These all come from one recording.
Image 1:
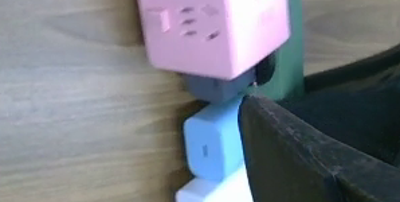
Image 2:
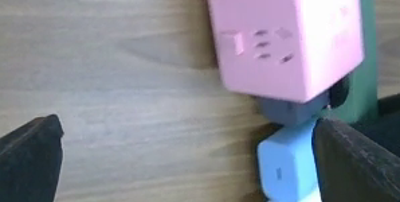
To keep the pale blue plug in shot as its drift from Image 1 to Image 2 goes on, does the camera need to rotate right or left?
right
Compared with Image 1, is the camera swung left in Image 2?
yes
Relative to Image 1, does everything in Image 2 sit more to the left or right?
right
